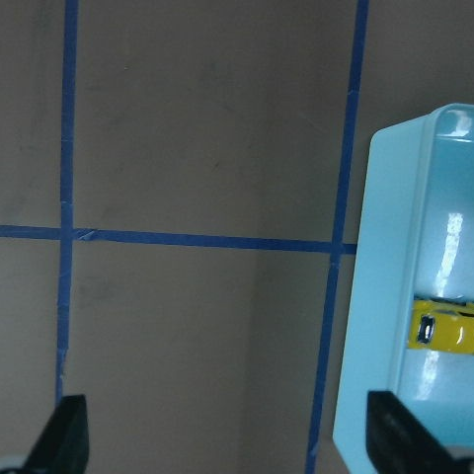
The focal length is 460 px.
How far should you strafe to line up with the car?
Right: 21 cm
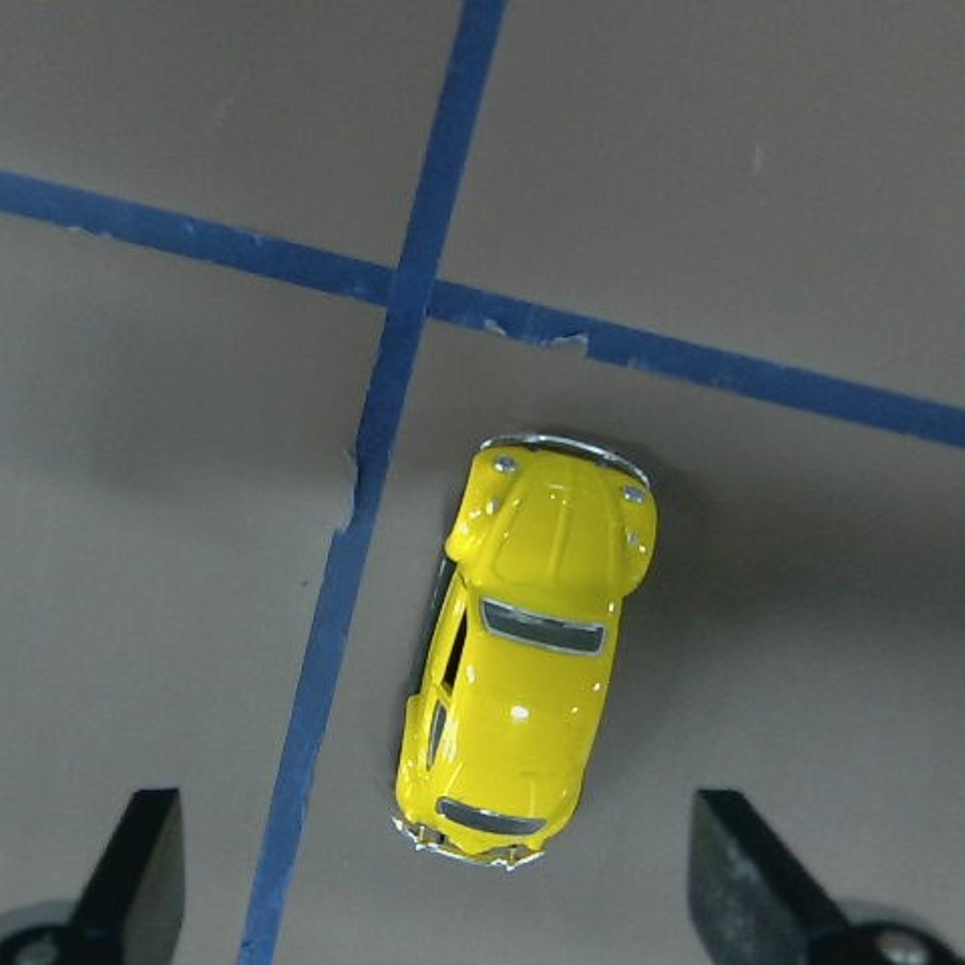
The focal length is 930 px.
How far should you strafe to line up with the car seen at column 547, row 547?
Right: 3 cm
